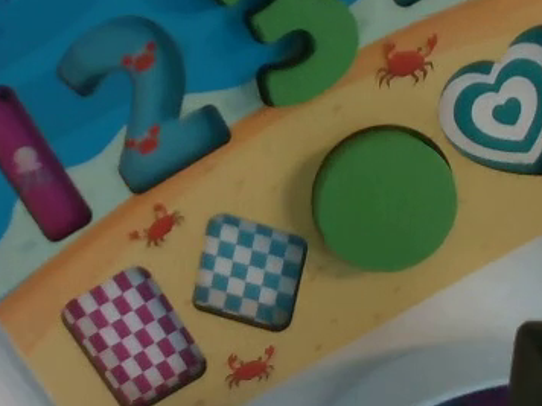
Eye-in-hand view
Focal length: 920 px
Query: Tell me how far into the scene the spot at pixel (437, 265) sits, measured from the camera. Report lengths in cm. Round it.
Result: 22 cm
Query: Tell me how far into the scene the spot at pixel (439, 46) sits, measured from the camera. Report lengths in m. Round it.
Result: 0.20 m
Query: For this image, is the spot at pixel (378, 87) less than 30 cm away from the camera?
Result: yes
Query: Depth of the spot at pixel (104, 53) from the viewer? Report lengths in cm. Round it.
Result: 20 cm
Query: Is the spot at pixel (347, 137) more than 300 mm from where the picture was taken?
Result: no
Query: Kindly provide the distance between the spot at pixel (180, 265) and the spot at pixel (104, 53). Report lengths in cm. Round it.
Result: 5 cm
